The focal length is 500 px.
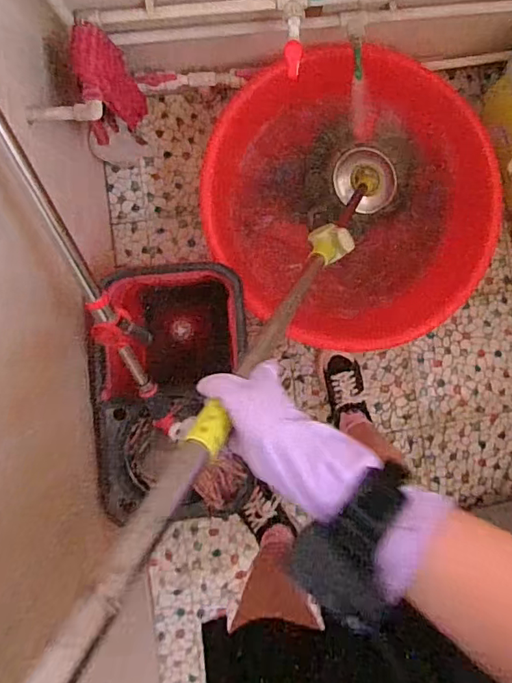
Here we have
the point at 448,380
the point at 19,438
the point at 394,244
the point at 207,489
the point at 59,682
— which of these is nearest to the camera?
the point at 59,682

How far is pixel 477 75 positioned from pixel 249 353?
907 millimetres

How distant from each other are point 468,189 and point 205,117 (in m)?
0.637

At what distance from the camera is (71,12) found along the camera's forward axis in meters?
0.730

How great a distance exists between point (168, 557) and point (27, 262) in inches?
32.22

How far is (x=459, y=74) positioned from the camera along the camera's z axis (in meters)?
1.119

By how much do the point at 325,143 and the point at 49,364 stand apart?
0.749 meters

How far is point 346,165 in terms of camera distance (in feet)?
3.676

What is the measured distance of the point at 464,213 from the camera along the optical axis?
1.045 meters

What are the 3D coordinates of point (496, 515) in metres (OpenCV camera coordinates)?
(0.608, 0.412, 1.286)

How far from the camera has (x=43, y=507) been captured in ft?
2.508

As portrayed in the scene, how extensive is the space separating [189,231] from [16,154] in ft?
2.060

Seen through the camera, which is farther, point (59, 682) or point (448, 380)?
point (448, 380)

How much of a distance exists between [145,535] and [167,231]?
928 millimetres

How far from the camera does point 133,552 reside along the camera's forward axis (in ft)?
1.135

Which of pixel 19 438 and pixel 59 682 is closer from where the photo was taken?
pixel 59 682

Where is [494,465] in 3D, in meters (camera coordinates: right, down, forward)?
(0.605, 0.294, 1.273)

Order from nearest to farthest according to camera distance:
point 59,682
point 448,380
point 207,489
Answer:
point 59,682, point 207,489, point 448,380

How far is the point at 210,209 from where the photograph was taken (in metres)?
0.998

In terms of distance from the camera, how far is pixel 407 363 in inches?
48.53

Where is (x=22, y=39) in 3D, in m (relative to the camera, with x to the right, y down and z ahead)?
(-0.361, -0.474, 0.740)

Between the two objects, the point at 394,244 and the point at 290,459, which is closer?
the point at 290,459

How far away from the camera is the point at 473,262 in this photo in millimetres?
1062
